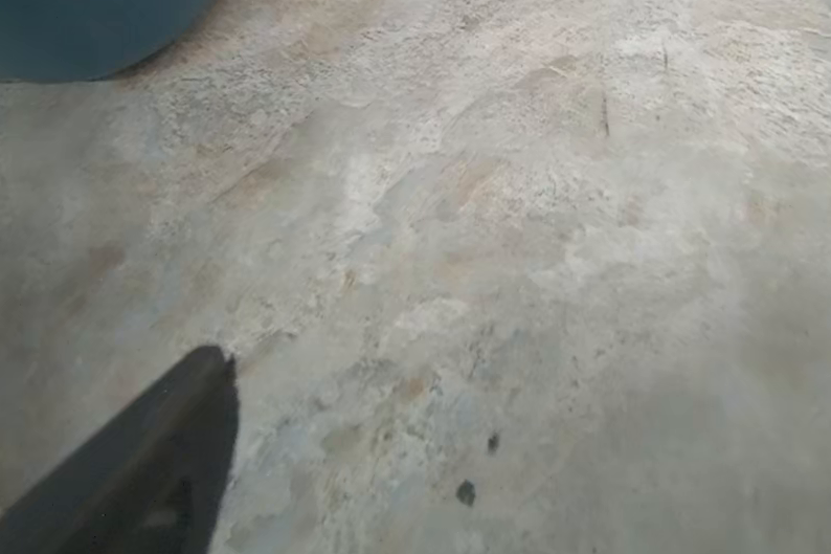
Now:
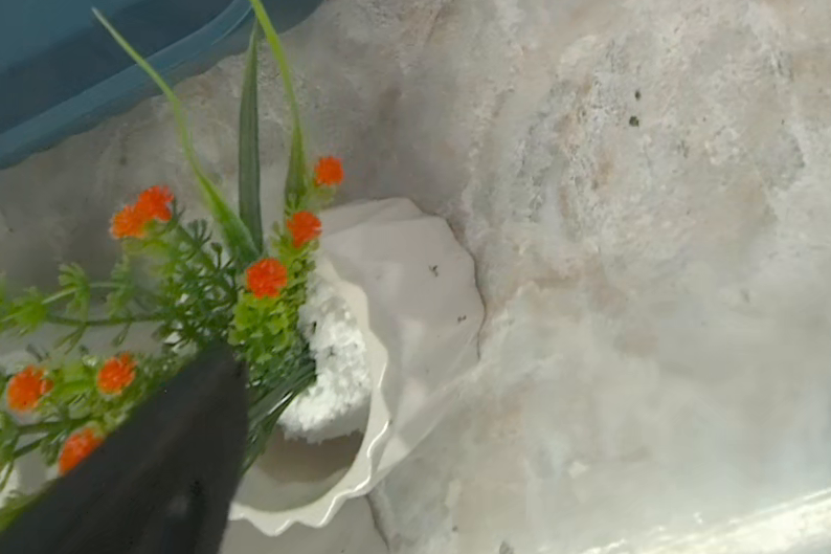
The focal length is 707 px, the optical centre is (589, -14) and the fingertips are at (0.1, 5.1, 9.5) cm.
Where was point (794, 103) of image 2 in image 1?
out of view
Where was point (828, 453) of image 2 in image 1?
out of view
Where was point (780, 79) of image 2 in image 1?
[751, 528]
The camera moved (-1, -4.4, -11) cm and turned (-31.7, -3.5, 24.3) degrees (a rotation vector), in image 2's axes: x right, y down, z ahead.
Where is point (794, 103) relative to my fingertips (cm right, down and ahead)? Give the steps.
Same point in image 1: out of view, so can't triangulate
Depth by eye ≈ 28.5 cm
Right of the camera ≈ 8.3 cm
Down from the camera ≈ 4.4 cm
Offset = (right, down, depth) − fingertips = (8.3, 4.4, 28.5) − (0.1, 5.1, 9.5) = (8.2, -0.7, 19.0) cm
Between the fingers? no
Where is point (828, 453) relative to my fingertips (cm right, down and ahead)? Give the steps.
Same point in image 1: out of view, so can't triangulate
Depth by eye ≈ 27.3 cm
Right of the camera ≈ 9.3 cm
Down from the camera ≈ 16.9 cm
Offset = (right, down, depth) − fingertips = (9.3, 16.9, 27.3) − (0.1, 5.1, 9.5) = (9.2, 11.8, 17.8) cm
Between the fingers? no
